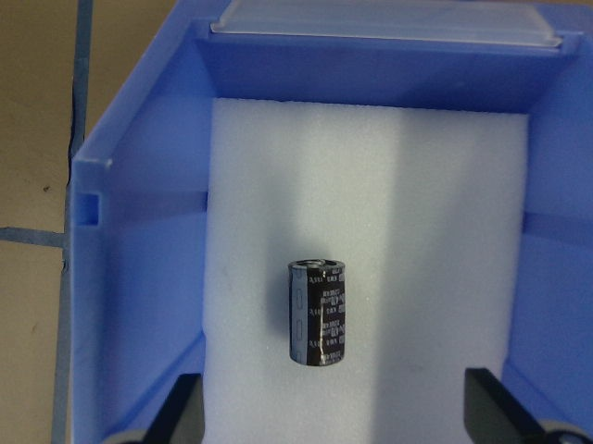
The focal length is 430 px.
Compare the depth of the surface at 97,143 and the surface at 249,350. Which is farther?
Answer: The surface at 249,350
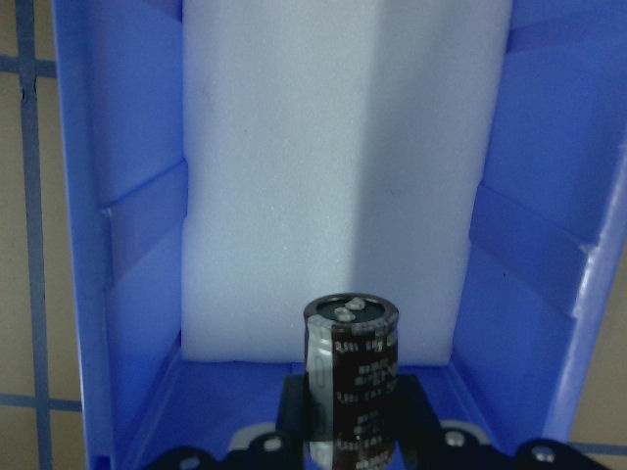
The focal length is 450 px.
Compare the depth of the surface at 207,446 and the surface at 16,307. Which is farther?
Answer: The surface at 16,307
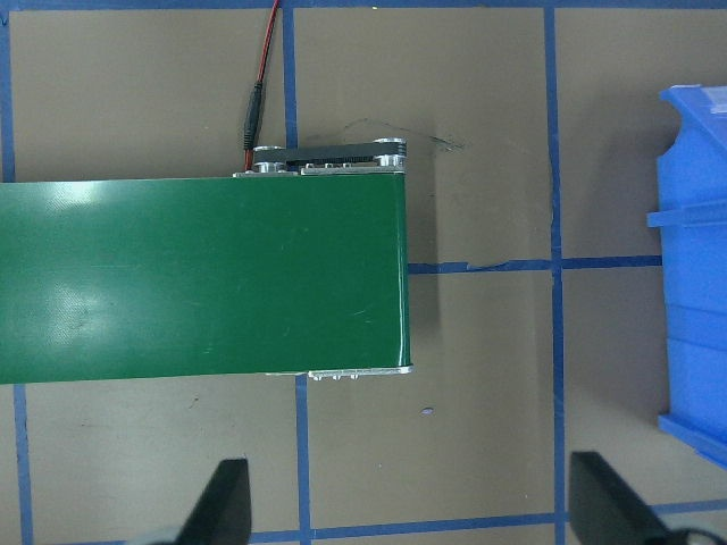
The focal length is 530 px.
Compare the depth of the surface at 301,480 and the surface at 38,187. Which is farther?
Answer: The surface at 301,480
